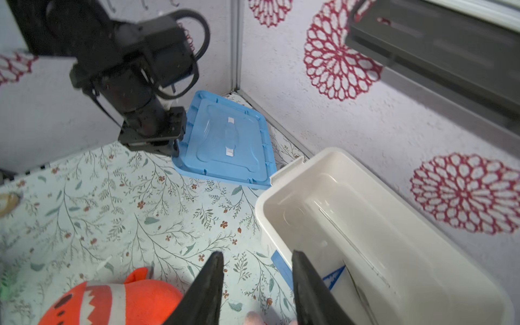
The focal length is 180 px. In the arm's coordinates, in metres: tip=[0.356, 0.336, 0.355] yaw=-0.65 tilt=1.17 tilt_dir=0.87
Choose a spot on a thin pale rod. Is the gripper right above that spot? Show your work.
Thin pale rod: at (351, 244)
Spot straight below the gripper: (238, 305)
Offset right in the picture ~ 0.267 m
Offset up in the picture ~ 0.109 m
Picture right, in the arm's axes = (cos(yaw), sin(yaw)) = (cos(-0.65), sin(-0.65)) = (0.796, -0.605)
Picture up, in the arm's axes = (-sin(yaw), cos(yaw)) = (0.605, 0.796)
Move = offset right * picture right + offset up * picture up = 0.267 * (0.796, -0.605) + 0.109 * (0.605, 0.796) = (0.278, -0.075) m
Target = tip + move = (0.356, 0.336) + (0.278, -0.075) = (0.634, 0.261) m
Distance to move = sqrt(0.278**2 + (-0.075)**2) = 0.288 m
Lined up (within 0.02 m)? 0.288 >= 0.02, so no
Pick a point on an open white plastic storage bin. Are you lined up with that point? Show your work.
Open white plastic storage bin: at (422, 253)
Spot straight below the gripper: (238, 305)
Offset right in the picture ~ 0.324 m
Offset up in the picture ~ 0.062 m
Picture right, in the arm's axes = (cos(yaw), sin(yaw)) = (cos(-0.65), sin(-0.65)) = (0.796, -0.605)
Picture up, in the arm's axes = (-sin(yaw), cos(yaw)) = (0.605, 0.796)
Move = offset right * picture right + offset up * picture up = 0.324 * (0.796, -0.605) + 0.062 * (0.605, 0.796) = (0.295, -0.147) m
Target = tip + move = (0.356, 0.336) + (0.295, -0.147) = (0.651, 0.189) m
Distance to move = sqrt(0.295**2 + (-0.147)**2) = 0.330 m
Lined up (within 0.02 m)? 0.330 >= 0.02, so no
